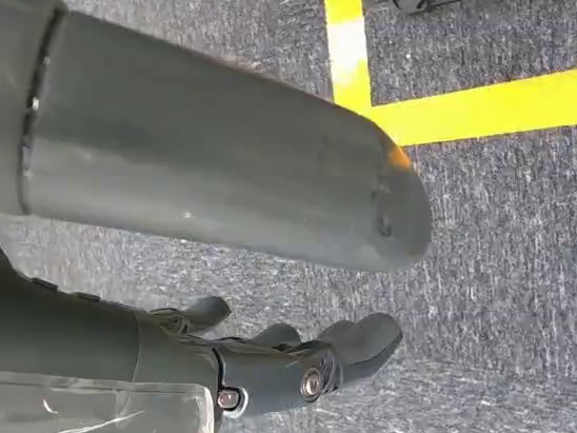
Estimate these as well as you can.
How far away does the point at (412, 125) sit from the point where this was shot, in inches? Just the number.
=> 23.2
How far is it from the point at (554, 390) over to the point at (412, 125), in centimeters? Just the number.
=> 35.9
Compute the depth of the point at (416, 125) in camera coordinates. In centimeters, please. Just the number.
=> 58.7
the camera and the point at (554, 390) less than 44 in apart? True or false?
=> True
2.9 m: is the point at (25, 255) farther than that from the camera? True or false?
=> False
